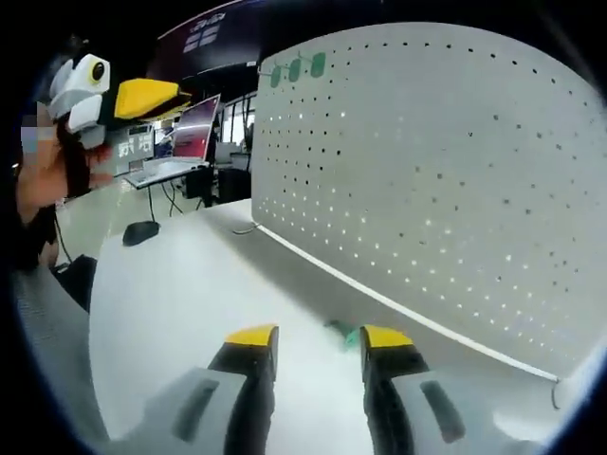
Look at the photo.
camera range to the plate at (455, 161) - 15.0 centimeters
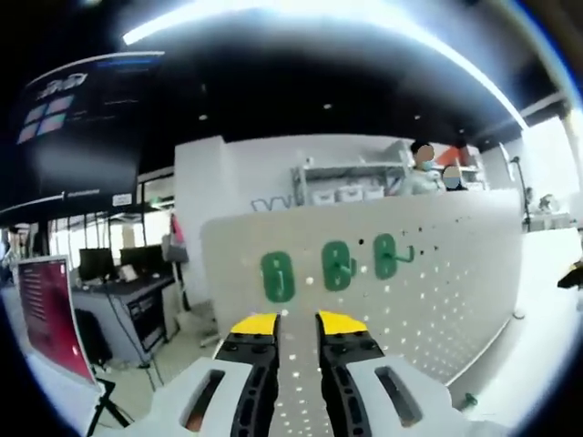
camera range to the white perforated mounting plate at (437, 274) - 18.1 centimeters
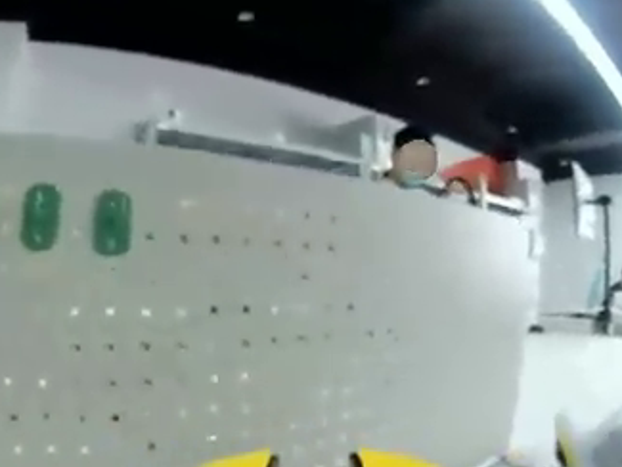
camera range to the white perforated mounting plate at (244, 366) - 30.0 centimeters
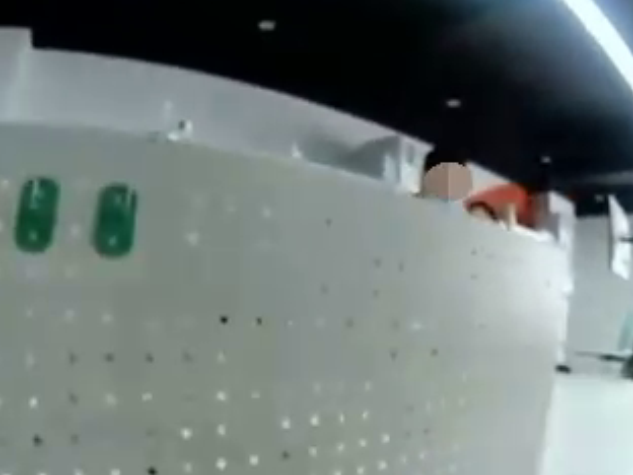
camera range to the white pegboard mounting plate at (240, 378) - 28.3 centimeters
